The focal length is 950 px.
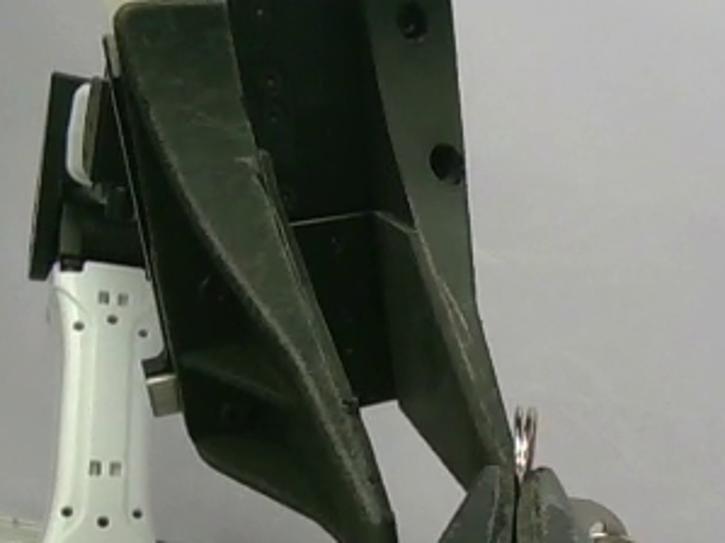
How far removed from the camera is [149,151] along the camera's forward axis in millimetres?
211

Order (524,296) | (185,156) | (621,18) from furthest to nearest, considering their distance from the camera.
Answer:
(524,296)
(621,18)
(185,156)

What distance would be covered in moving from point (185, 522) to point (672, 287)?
46.0 centimetres

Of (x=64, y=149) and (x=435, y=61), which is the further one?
(x=64, y=149)

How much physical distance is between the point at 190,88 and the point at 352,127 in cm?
4.0

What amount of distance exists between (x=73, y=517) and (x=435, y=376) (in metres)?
0.369

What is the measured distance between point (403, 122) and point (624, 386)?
2.098 feet

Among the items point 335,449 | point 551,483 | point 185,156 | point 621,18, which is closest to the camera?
point 551,483

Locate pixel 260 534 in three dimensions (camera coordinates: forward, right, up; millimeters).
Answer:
(825, -87, -227)

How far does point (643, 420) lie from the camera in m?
0.807

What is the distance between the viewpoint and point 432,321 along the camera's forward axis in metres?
0.200

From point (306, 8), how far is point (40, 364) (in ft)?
2.065

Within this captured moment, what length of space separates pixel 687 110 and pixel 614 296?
0.533 feet

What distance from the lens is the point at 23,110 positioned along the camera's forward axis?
0.741 m

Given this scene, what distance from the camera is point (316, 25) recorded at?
0.722ft

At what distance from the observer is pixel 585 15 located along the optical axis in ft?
2.398

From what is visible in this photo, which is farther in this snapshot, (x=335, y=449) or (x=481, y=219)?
(x=481, y=219)

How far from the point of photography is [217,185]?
0.200 m

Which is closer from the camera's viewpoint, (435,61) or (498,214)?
(435,61)

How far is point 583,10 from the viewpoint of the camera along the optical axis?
730mm

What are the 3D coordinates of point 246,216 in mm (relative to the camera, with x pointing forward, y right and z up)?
(199, -22, 11)

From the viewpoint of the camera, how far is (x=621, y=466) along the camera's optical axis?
0.818 meters

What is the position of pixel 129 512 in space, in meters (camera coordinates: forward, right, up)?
(0.529, -0.124, -0.131)
